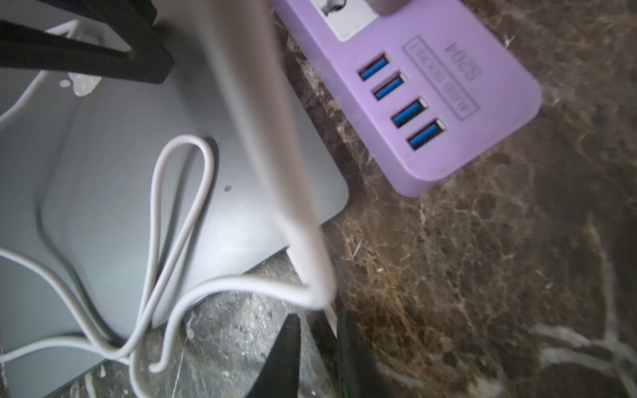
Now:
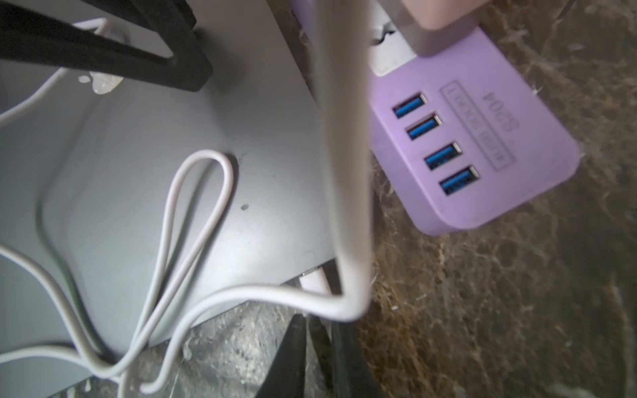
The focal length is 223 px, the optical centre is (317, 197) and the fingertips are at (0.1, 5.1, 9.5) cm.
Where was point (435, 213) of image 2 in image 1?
[404, 169]
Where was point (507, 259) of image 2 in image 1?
[486, 212]
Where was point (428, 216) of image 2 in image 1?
[400, 174]
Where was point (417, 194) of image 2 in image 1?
[387, 153]
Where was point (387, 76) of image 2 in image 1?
[350, 40]
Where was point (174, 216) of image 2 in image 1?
[161, 203]
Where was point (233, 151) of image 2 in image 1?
[212, 134]
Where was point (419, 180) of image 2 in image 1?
[387, 138]
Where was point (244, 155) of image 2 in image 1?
[223, 138]
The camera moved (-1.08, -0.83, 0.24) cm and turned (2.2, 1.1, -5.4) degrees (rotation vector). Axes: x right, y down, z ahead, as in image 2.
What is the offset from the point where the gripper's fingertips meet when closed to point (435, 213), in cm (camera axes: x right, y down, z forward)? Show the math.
Same point in image 1: (404, 169)
Lens distortion: small
With the camera's turn undone = (404, 169) rotated by (-2.2, -1.1, 5.4) degrees = (401, 186)
Parallax in x = 401 - 435 = -34 px
Pixels from centre = 401 - 317 = 84 px
Depth = (focal length · move right - pixels from centre · move ahead) / parallax = (223 · (-1.08) - 84 · 0.24) / (-34) = (-240.84 - 20.16) / (-34) = -261 / (-34) = 7.7 cm
Right of the camera = (x - centre x) · depth / focal length = (435 - 317) · 7.7 / 223 = 4.1 cm
Down from the camera = (y - centre y) · depth / focal length = (213 - 197) · 7.7 / 223 = 0.6 cm
From the fingertips = (right, down, depth) - fingertips = (4.1, 0.6, 7.7) - (0.1, 5.1, 9.5) = (4.0, -4.5, -1.8) cm
Would closing now pinch that exact spot? no
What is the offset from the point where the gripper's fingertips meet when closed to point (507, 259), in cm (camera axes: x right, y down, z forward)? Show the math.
Same point in image 1: (486, 212)
Lens distortion: small
With the camera's turn undone = (486, 212) rotated by (-2.2, -1.1, 5.4) degrees = (478, 236)
Parallax in x = 478 - 507 = -29 px
Pixels from centre = 478 - 317 = 161 px
Depth = (focal length · move right - pixels from centre · move ahead) / parallax = (223 · (-1.08) - 161 · 0.24) / (-29) = (-240.84 - 38.64) / (-29) = -279.48 / (-29) = 9.6 cm
Right of the camera ≈ 8.1 cm
Down from the camera ≈ 2.5 cm
From the fingertips = (right, down, depth) - fingertips = (8.1, 2.5, 9.6) - (0.1, 5.1, 9.5) = (8.0, -2.6, 0.1) cm
Would closing now pinch that exact spot? no
